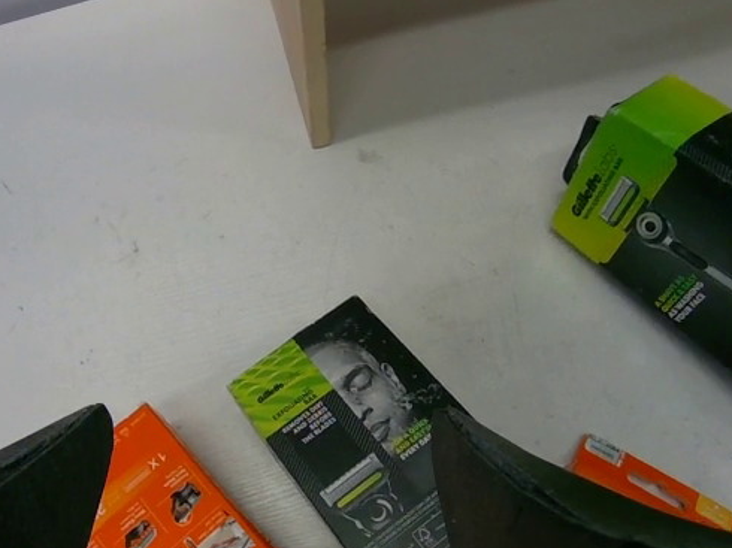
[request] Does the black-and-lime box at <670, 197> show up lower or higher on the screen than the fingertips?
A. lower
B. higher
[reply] B.
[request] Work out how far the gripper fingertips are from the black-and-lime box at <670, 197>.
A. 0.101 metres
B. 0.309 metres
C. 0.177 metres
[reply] B.
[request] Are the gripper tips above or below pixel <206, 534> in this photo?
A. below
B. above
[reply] B.
